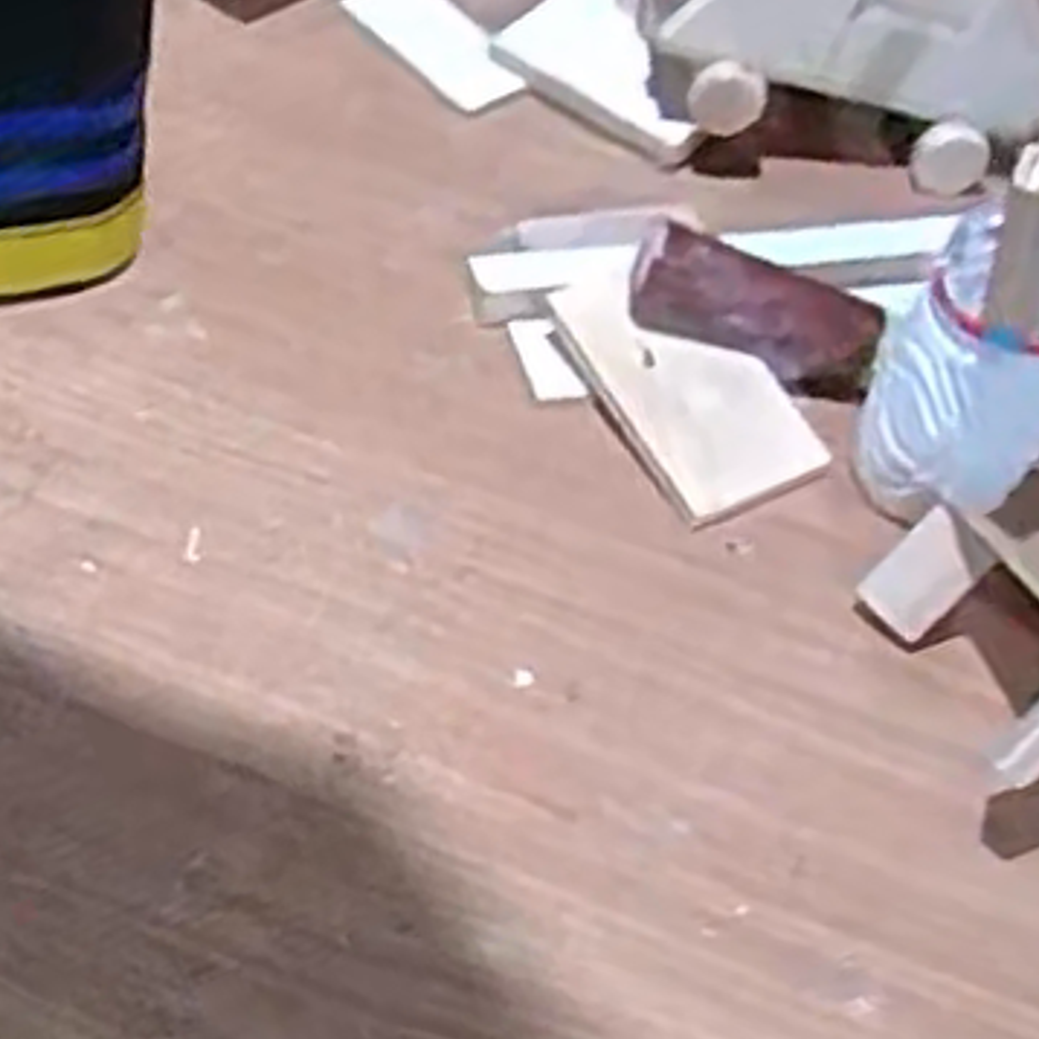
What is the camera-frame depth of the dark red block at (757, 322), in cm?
64.3
